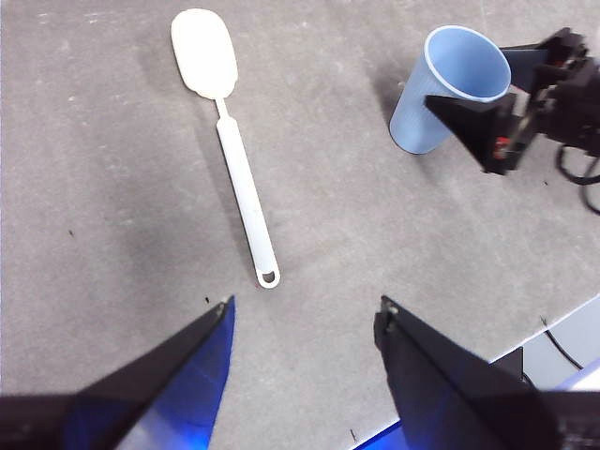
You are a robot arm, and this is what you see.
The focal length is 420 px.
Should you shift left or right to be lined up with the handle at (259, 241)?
Left.
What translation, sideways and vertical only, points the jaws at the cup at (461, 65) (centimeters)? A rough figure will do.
Right 15 centimetres, up 7 centimetres.
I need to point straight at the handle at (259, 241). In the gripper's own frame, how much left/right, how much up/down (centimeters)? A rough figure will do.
Left 4 centimetres, down 7 centimetres.
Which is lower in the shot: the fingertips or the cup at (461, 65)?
The fingertips.
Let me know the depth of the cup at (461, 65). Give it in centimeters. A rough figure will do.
42 centimetres.
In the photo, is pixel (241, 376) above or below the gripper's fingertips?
Below.
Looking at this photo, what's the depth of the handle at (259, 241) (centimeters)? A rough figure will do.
37 centimetres.
